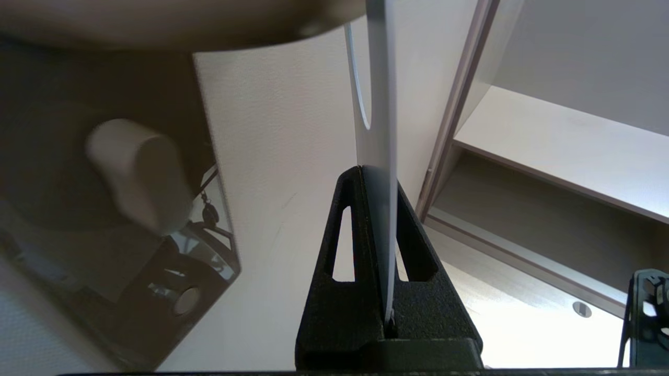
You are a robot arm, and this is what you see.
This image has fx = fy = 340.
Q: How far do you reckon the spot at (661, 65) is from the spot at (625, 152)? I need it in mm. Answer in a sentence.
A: A string stretched from the spot at (661, 65) to the spot at (625, 152) would measure 278 mm.
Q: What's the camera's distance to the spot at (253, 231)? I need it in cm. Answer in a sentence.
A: The range from the camera to the spot at (253, 231) is 26 cm.
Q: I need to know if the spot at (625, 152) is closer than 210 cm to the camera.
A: Yes
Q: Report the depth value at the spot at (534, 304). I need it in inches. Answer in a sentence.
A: The distance between the lens and the spot at (534, 304) is 43 in.
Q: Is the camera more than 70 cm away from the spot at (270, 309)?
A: No
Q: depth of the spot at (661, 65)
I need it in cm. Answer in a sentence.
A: Relative to the camera, the spot at (661, 65) sits at a depth of 102 cm.
